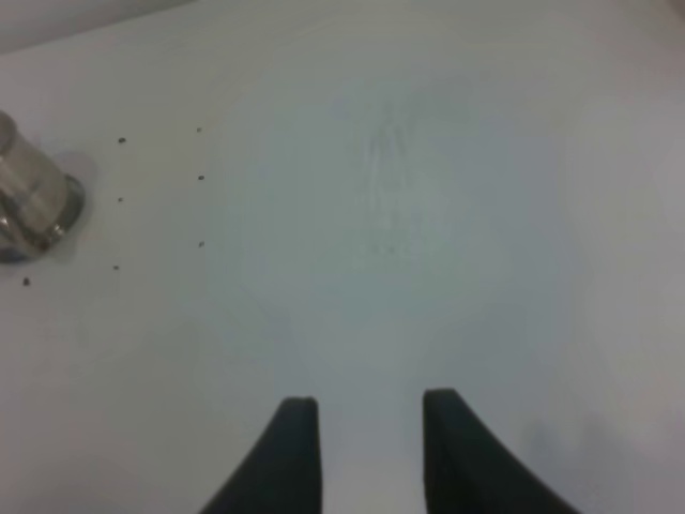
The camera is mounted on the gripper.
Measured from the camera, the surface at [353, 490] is 368 millimetres away.
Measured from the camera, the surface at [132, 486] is 393 millimetres away.
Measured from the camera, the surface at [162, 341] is 450 millimetres away.
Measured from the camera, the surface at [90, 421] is 425 millimetres away.
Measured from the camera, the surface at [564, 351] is 390 millimetres away.
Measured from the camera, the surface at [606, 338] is 390 millimetres away.
